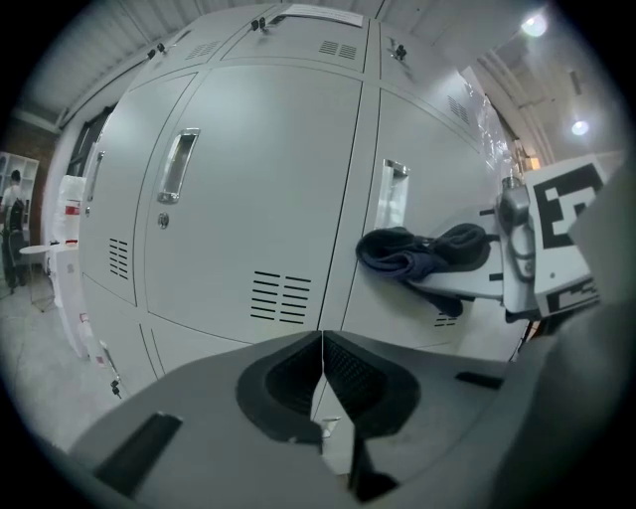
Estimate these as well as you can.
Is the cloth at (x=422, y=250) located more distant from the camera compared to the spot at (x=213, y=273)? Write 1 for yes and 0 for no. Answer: 0
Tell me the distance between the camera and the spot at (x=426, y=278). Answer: About 13.2 cm from the camera.
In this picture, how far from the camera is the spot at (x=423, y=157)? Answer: Its depth is about 17.8 cm.
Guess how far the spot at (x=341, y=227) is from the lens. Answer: Depth: 17.2 cm.
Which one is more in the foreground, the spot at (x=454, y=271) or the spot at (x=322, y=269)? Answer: The spot at (x=454, y=271) is closer.
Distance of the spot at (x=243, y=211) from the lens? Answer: 15.5 cm, roughly.
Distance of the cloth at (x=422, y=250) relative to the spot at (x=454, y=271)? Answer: The distance is about 3.7 cm.
